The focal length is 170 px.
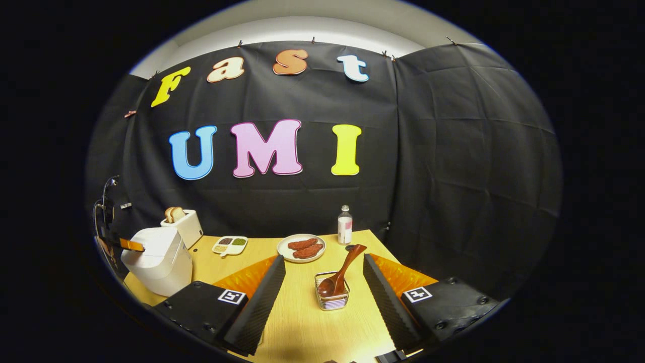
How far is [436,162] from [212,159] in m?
1.175

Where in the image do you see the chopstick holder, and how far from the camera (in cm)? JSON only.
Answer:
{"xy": [331, 301], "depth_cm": 28.1}

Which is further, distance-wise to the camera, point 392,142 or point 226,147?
point 392,142

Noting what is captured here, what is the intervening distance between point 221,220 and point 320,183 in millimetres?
592

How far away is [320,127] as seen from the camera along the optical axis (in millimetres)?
791

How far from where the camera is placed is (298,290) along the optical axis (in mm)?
386

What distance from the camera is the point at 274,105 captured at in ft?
2.264

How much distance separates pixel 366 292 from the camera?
361 mm

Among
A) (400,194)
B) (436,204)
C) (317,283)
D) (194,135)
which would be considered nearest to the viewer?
(317,283)

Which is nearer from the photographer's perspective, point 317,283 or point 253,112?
point 317,283

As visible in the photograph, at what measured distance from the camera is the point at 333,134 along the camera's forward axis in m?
0.822

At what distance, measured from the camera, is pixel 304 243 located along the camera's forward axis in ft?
2.165

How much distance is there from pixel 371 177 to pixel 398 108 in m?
0.608

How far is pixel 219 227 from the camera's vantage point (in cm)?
72.7

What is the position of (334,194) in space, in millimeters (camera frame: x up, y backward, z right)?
(-57, -881, 59)

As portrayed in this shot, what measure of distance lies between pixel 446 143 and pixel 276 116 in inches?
35.43

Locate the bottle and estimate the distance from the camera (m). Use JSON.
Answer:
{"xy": [344, 225], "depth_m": 0.645}

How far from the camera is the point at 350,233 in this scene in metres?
0.661

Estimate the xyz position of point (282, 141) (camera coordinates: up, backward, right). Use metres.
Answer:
(0.243, -0.743, -0.202)
